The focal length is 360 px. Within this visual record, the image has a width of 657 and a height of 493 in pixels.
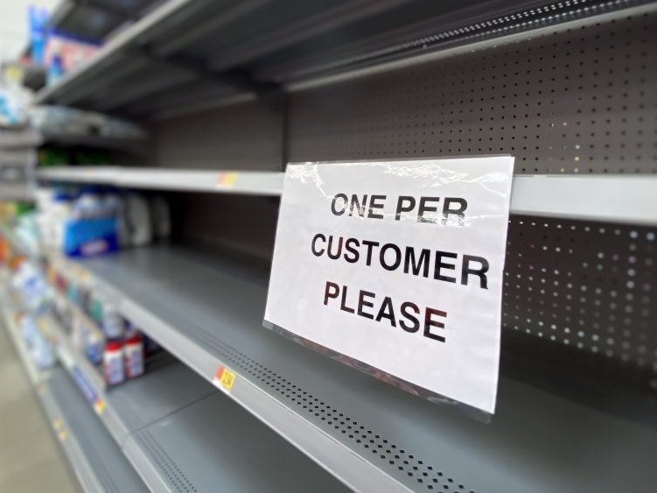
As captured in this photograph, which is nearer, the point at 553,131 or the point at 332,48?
the point at 553,131

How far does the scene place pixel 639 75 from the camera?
0.67 metres

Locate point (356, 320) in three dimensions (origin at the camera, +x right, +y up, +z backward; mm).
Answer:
(41, -110, -533)

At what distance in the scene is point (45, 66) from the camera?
230cm

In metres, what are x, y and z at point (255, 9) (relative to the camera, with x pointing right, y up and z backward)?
(-0.18, 0.57, -0.86)

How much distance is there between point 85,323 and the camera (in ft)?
4.64

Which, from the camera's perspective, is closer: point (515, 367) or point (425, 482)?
point (425, 482)

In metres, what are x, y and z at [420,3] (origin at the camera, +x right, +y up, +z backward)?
(0.19, 0.50, -0.74)

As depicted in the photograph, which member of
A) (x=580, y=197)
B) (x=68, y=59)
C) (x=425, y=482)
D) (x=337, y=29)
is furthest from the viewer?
(x=68, y=59)

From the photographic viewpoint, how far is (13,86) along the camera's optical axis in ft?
7.89

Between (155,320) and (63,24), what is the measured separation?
2013 mm

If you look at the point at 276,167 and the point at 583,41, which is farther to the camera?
the point at 276,167

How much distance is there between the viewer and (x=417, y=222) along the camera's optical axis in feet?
1.58

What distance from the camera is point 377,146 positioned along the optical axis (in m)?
1.03

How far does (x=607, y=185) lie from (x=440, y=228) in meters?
0.17

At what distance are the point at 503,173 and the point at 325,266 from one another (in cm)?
29

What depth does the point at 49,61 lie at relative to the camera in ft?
6.70

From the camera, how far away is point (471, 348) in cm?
42

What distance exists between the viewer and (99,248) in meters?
1.61

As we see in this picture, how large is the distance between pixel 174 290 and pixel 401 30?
3.22 feet

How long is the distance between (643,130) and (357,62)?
2.28 ft

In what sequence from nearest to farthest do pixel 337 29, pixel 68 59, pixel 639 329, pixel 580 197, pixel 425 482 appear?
pixel 580 197
pixel 425 482
pixel 639 329
pixel 337 29
pixel 68 59

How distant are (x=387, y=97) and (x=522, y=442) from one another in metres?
0.86
